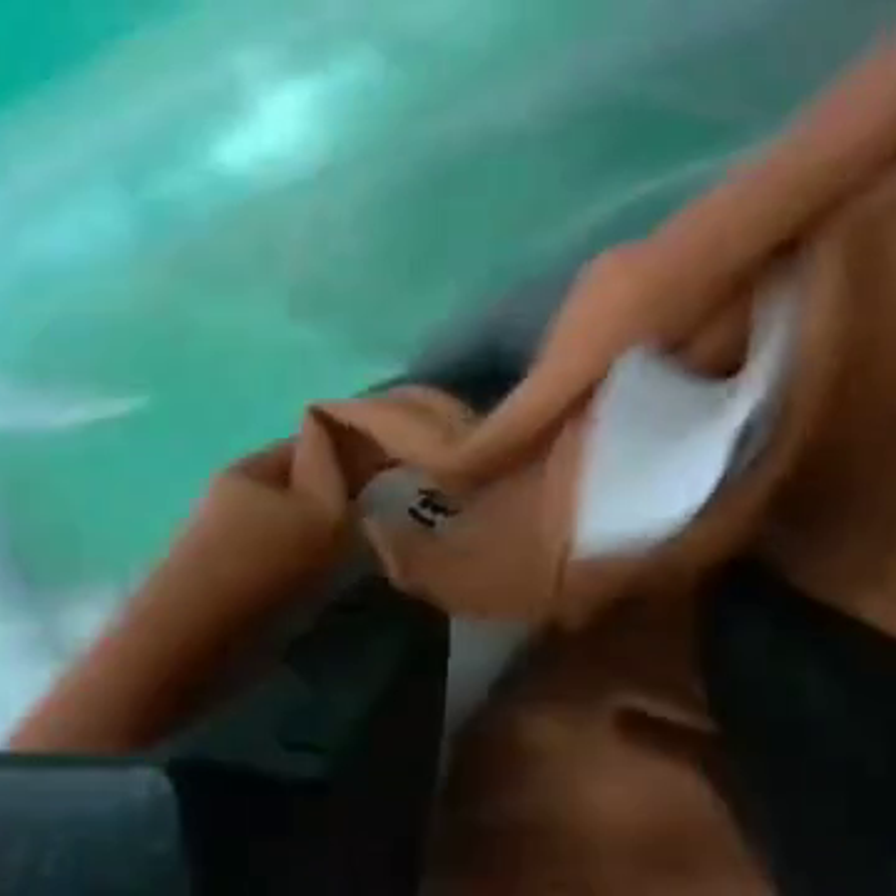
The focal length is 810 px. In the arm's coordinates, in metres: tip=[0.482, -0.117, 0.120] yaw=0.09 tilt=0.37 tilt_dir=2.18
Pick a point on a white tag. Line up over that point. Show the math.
White tag: pixel (650, 449)
Going straight down, the gripper lands at: (569, 596)
Error right in the picture ≈ 0.011 m
Error up in the picture ≈ 0.020 m
Picture right, in the arm's axes = (cos(yaw), sin(yaw)) = (cos(0.09), sin(0.09)) = (0.996, 0.090)
Picture up, in the arm's axes = (-sin(yaw), cos(yaw)) = (-0.090, 0.996)
Move = error right × picture right + error up × picture up = 0.011 × (0.996, 0.090) + 0.020 × (-0.090, 0.996) = (0.009, 0.021) m
New position = tip + move = (0.482, -0.117) + (0.009, 0.021) = (0.491, -0.096) m
Distance to move = √(0.009² + 0.021²) = 0.023 m
Lined up before the move (within 0.02 m)? 0.023 ≥ 0.02, so no
